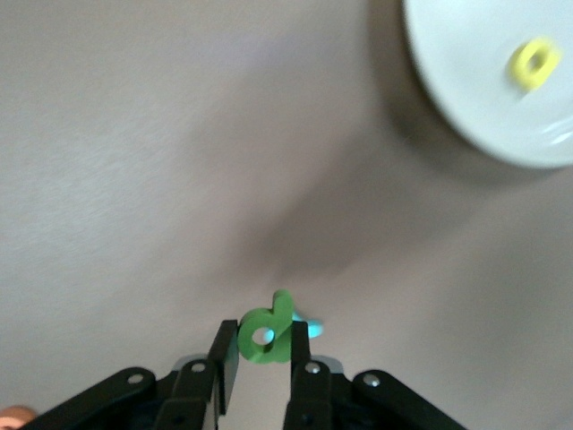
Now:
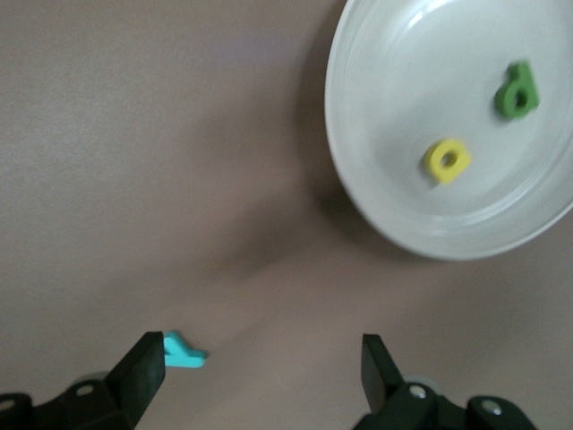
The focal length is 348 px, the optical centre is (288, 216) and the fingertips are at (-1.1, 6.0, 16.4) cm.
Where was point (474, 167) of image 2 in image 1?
[564, 64]
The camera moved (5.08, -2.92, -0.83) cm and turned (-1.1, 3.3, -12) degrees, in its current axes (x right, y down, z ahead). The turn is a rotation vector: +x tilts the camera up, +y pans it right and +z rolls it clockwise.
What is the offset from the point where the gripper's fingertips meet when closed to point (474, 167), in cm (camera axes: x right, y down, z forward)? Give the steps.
Same point in image 1: (564, 64)
Lens distortion: small
Without the rotation = (564, 64) rotated by (1.1, -3.3, 12) degrees = (559, 120)
Shift in x = 559 - 474 = 85 px
Pixels from centre = 559 - 288 = 271 px
Depth = (focal length · move right - pixels from centre · move ahead) / shift = (348 · 5.08 - 271 · (-0.83)) / 85 = (1767.84 - (-224.93)) / 85 = 1992.77 / 85 = 23.4 cm
Right of the camera ≈ 12.6 cm
Down from the camera ≈ -3.4 cm
From the fingertips = (right, down, depth) - fingertips = (12.6, -3.4, 23.4) - (-1.1, 6.0, 16.4) = (13.7, -9.4, 7.0) cm
Between the fingers? no
